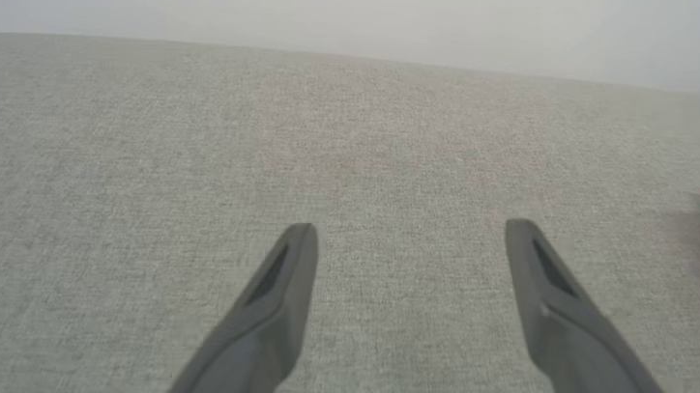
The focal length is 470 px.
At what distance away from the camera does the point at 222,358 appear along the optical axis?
0.073 meters

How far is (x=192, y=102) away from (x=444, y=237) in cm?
18.5

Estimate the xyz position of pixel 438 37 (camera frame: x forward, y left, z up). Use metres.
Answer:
(0.604, -0.117, 0.210)

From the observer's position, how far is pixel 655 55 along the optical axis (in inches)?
24.15

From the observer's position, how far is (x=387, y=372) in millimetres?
173

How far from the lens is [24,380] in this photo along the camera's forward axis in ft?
0.562

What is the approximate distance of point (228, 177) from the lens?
251mm

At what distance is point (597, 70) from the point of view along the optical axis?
62.9cm

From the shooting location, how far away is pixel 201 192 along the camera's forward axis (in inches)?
9.51

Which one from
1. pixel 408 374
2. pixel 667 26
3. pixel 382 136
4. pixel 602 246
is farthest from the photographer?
pixel 667 26

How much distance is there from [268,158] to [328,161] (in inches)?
1.26

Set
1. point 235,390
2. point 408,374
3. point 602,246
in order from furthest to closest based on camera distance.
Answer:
point 602,246
point 408,374
point 235,390

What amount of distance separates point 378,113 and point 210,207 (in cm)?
12.8

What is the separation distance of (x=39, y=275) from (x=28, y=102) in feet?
0.505

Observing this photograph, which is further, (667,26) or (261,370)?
(667,26)

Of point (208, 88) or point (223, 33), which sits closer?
point (208, 88)

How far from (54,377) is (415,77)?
0.291 metres

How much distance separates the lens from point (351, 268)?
0.207 metres

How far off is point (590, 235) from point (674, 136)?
0.156 meters

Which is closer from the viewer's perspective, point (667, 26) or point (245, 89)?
point (245, 89)

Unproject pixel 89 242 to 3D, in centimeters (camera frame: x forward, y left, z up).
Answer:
(21.6, 10.8, -1.9)

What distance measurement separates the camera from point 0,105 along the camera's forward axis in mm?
306

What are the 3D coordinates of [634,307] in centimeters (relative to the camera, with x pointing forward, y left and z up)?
(19.4, -12.7, -5.0)
